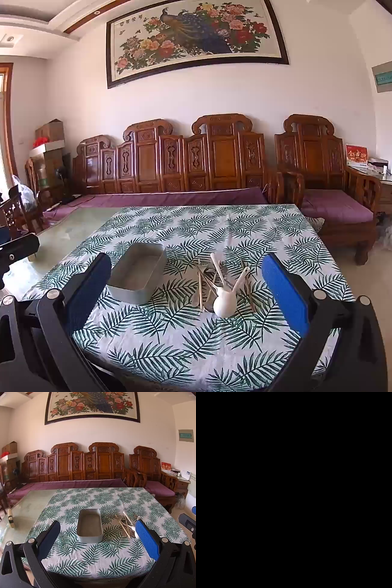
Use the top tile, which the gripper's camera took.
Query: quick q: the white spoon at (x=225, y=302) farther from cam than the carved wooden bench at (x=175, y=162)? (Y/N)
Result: N
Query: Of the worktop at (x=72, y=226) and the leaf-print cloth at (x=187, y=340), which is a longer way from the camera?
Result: the worktop
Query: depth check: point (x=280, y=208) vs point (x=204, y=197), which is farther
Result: point (x=204, y=197)
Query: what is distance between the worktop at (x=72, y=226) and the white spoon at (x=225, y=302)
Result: 2.9 feet
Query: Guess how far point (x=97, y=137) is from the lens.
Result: 5.7 feet
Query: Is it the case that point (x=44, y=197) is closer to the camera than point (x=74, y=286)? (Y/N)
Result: N
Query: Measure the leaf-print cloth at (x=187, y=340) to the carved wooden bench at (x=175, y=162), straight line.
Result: 4.8 feet
